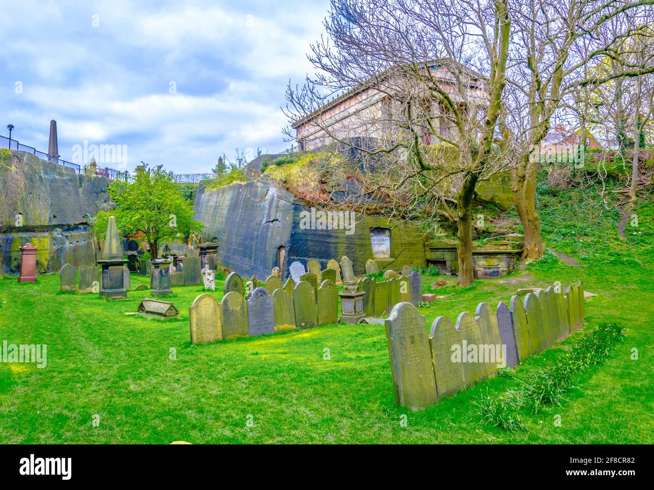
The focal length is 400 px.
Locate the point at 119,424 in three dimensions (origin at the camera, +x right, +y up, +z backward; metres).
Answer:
(-2.08, -1.80, -3.97)

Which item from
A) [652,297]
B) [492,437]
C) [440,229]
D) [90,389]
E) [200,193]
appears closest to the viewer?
[492,437]

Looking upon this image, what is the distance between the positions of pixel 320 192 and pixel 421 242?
5.84 metres

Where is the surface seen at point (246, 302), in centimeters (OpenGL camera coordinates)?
(-171, -123, -849)

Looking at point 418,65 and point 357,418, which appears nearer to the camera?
point 357,418

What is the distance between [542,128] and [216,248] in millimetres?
16918

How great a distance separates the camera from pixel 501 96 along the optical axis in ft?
37.3

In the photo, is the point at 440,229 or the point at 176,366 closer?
the point at 176,366

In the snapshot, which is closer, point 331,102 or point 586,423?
point 586,423

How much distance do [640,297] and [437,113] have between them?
25.7 feet

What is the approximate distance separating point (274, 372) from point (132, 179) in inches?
940

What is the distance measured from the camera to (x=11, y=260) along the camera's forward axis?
72.6 ft

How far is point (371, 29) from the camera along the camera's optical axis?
1011 centimetres

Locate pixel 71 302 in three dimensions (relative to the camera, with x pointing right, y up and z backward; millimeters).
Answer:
(-8356, -1882, -12952)

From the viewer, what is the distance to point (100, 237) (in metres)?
24.9

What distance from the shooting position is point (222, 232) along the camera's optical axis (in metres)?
25.1

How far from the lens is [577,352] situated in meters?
6.08

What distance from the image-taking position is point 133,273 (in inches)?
1002

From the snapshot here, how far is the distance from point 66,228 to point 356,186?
20705mm

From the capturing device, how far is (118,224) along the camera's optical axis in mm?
22446

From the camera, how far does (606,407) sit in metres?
4.27

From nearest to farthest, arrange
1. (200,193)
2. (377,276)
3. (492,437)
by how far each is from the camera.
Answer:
(492,437), (377,276), (200,193)

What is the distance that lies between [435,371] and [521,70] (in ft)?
33.6
